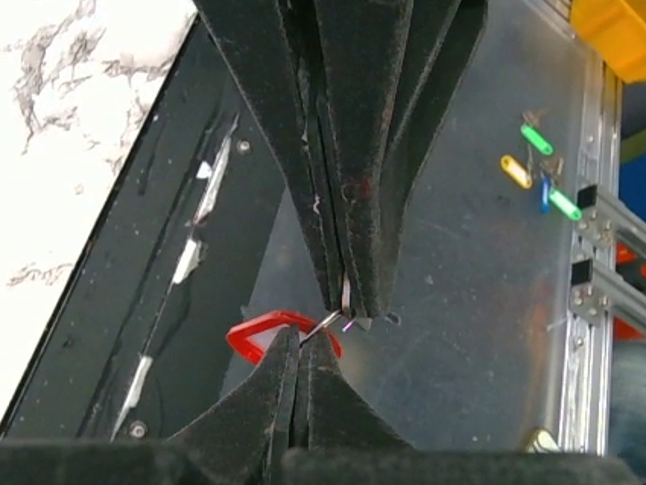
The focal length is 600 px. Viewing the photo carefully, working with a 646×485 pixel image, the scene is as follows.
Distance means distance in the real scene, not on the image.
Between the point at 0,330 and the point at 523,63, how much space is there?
687 millimetres

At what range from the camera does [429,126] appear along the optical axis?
0.471 feet

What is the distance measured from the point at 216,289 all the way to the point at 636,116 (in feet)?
8.404

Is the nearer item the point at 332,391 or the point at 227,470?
the point at 227,470

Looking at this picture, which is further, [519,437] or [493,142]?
[493,142]

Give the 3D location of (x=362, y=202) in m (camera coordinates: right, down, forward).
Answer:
(0.008, -0.008, 0.117)

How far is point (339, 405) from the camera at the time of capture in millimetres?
94

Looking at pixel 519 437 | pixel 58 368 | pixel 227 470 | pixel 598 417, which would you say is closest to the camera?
pixel 227 470

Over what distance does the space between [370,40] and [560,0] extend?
0.924m

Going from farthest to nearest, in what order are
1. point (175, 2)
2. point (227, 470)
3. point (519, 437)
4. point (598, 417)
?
point (598, 417)
point (519, 437)
point (175, 2)
point (227, 470)

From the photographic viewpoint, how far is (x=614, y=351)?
0.803 meters

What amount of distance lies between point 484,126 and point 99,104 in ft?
1.432

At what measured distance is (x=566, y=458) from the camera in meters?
0.033

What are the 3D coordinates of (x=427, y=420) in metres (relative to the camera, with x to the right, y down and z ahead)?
(0.096, 0.162, 0.535)

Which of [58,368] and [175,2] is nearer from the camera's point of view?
[58,368]

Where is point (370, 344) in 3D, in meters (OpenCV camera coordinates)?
(0.042, 0.090, 0.523)

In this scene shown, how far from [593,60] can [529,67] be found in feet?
0.570

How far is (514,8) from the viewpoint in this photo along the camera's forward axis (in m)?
0.811

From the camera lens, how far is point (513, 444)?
58.6 centimetres

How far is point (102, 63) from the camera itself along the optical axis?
46.1 cm

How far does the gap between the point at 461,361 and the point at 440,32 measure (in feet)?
1.627

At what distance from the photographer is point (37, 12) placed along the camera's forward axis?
0.443m

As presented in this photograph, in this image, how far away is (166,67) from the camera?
490 millimetres
